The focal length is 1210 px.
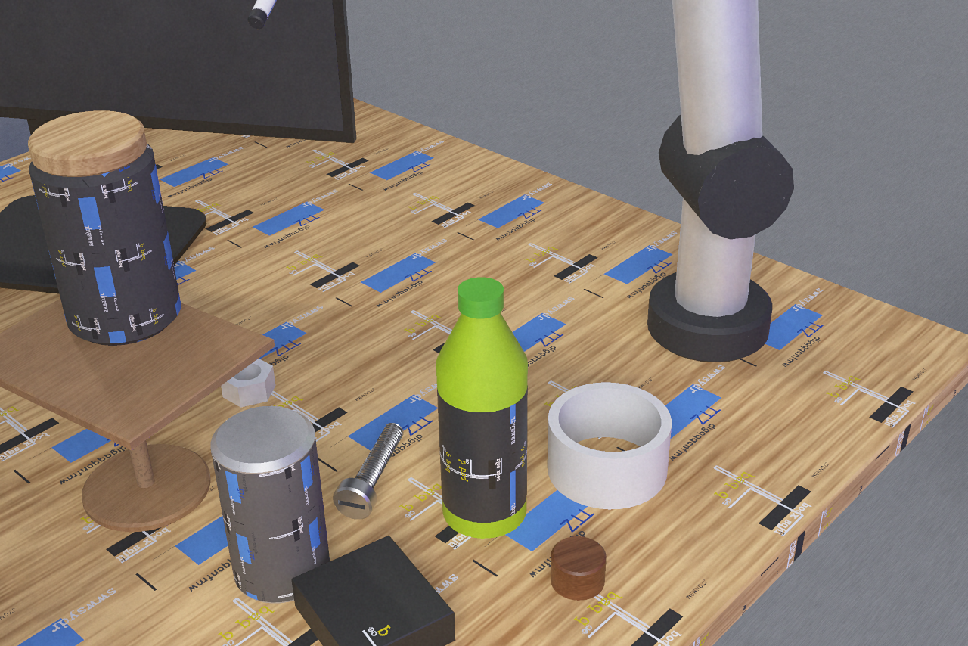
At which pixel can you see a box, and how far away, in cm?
[373, 600], 77.3 cm

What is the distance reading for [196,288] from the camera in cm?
114.5

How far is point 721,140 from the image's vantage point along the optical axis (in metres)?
0.937

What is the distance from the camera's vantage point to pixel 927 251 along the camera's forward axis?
2.743 metres

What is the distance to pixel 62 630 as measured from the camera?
0.792m

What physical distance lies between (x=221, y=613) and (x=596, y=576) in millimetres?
250

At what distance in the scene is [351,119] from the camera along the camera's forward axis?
1.067 metres

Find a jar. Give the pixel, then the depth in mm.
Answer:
[104,226], 780 mm

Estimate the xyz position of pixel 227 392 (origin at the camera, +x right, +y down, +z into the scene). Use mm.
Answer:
(-211, 57, 993)

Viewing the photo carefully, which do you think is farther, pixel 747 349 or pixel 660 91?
pixel 660 91

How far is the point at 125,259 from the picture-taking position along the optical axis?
79.8cm

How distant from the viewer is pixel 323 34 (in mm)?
1027

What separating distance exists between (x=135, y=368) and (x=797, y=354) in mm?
555

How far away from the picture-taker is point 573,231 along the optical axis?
1226 mm

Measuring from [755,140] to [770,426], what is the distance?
0.742 ft

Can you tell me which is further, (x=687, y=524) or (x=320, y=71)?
(x=320, y=71)

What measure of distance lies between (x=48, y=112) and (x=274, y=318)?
290 mm

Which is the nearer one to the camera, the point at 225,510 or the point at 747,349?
the point at 225,510

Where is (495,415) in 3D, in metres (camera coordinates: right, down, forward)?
(0.008, 0.061, 0.799)
